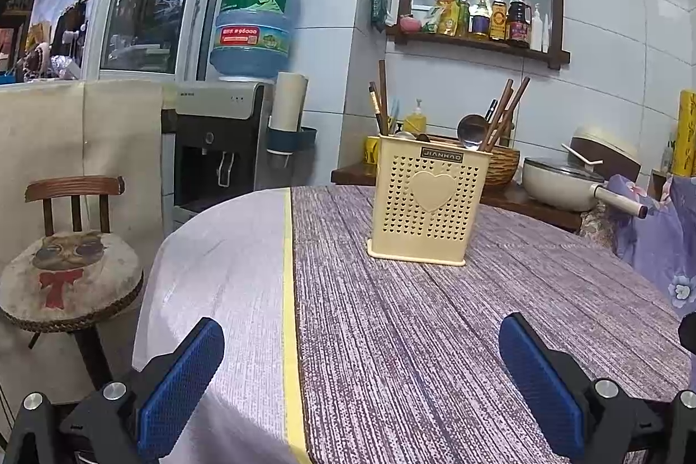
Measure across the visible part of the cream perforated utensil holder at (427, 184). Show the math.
Real size: about 13.2 cm
Opposite edges: (375, 196), (477, 208)
Size in the image = sqrt((477 - 375)^2 + (208 - 196)^2) = 103 px
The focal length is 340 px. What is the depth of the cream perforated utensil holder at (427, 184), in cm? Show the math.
Depth = focal length * real size / size in the image = 340 * 13.2 / 103 = 43.6 cm
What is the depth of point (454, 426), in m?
0.18
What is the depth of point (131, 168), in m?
0.84
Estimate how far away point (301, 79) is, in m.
0.88
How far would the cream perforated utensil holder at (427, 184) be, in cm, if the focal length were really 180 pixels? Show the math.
Depth = focal length * real size / size in the image = 180 * 13.2 / 103 = 23.1 cm
